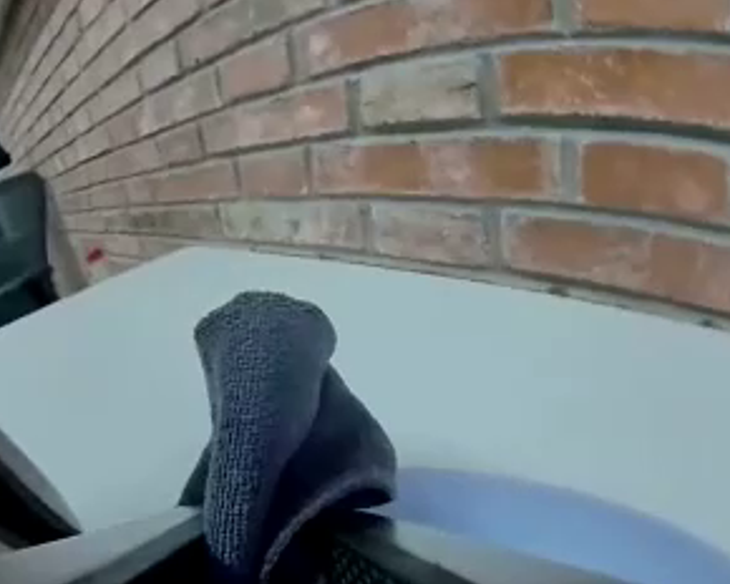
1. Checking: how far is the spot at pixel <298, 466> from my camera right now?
The depth is 9.1 cm.
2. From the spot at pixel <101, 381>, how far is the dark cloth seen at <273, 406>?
About 24.5 cm.
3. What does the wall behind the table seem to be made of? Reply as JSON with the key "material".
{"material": "brick"}
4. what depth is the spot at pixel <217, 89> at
That's 41.8 cm.
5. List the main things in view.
Cloth, gripper, white tabletop, wall
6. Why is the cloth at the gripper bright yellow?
The cloth isn't bright yellow; it's a dark grey-blue.
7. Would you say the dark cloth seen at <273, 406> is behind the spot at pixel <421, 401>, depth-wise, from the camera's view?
No
